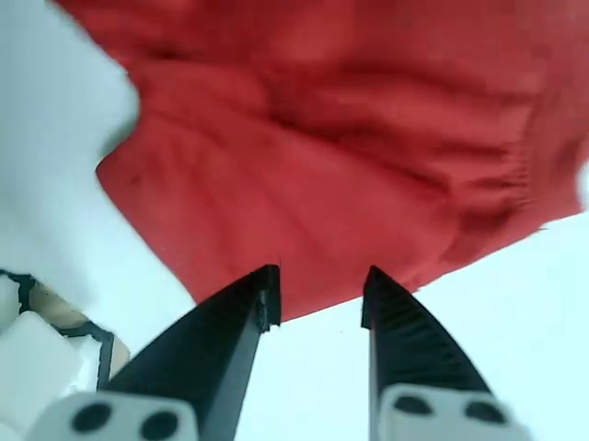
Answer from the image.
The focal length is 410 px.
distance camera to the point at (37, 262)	220 mm
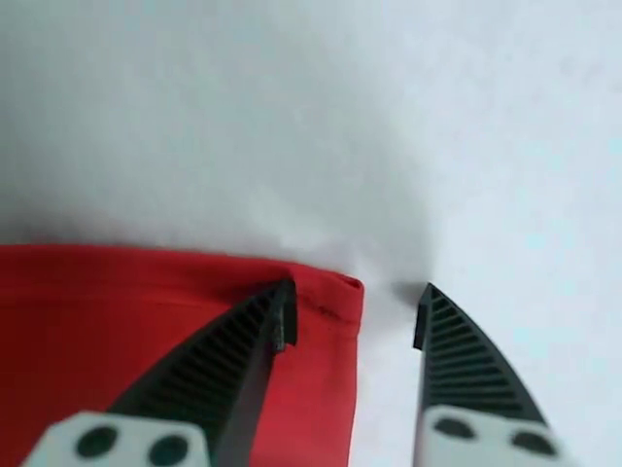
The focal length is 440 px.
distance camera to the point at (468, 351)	100 mm
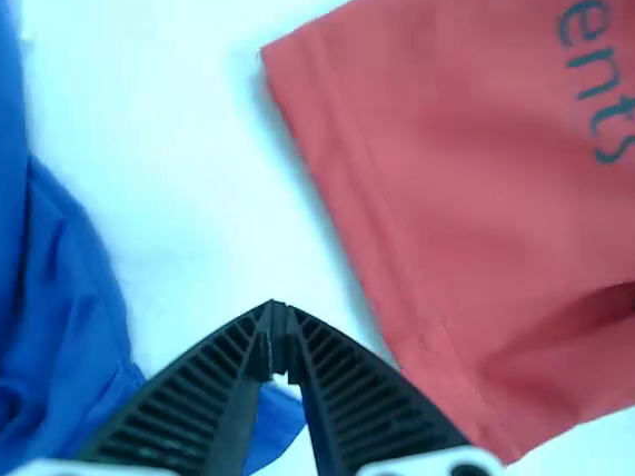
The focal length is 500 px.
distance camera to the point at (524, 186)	151 mm
